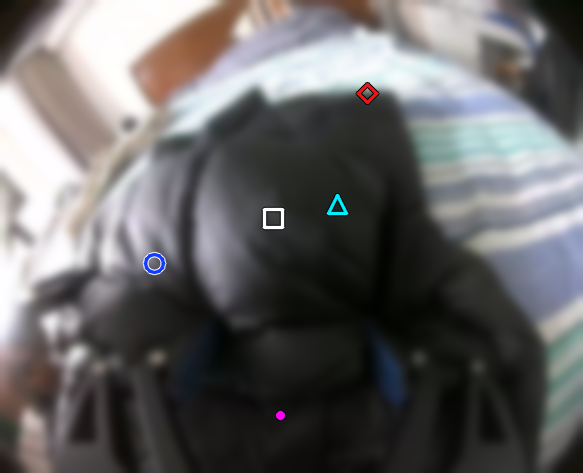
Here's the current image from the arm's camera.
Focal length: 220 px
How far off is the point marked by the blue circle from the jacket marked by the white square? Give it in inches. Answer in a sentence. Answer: As the crow flies, the jacket marked by the white square to the point marked by the blue circle is 2.9in.
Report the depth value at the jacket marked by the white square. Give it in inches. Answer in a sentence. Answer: Along the camera's viewing axis, the jacket marked by the white square is 3.5in out.
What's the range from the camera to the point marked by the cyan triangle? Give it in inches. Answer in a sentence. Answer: Along the camera's viewing axis, the point marked by the cyan triangle is 3.6in out.
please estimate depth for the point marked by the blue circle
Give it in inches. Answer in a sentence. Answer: The distance from the camera to the point marked by the blue circle is 4.3in.
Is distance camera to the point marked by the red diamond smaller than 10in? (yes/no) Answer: yes
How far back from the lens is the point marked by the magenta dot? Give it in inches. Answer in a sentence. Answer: The image puts the point marked by the magenta dot at a depth of 3.4in.
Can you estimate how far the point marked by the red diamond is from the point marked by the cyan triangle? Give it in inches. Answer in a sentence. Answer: The estimated distance from the point marked by the red diamond to the point marked by the cyan triangle is 6.7in.
